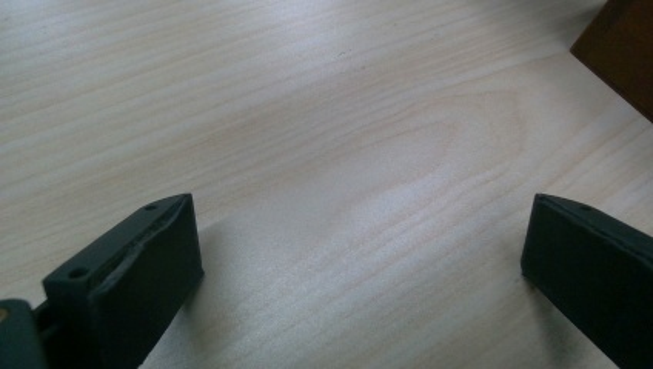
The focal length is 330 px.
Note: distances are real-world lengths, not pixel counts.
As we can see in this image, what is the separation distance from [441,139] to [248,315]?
8.4cm

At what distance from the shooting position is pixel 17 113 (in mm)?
122

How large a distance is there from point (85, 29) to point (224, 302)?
0.436ft

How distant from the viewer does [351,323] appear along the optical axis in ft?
0.294

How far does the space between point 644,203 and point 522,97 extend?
5.1 centimetres

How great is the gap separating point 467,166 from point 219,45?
0.354 feet

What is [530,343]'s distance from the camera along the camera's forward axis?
0.087 meters

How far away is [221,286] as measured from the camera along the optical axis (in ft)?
0.308

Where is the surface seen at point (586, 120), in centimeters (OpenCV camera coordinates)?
(9.5, -2.3, 12.0)

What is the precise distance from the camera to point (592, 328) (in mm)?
68

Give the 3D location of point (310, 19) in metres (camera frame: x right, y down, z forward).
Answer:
(-0.006, -0.072, 0.144)

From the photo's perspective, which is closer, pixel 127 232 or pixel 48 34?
pixel 127 232

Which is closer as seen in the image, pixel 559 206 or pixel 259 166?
pixel 559 206

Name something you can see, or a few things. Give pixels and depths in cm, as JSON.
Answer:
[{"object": "box", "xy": [619, 46], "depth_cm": 11.8}]

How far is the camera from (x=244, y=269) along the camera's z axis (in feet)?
0.315

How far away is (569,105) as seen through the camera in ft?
0.404

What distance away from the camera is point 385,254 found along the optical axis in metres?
0.098

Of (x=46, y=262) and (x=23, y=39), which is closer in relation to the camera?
(x=46, y=262)
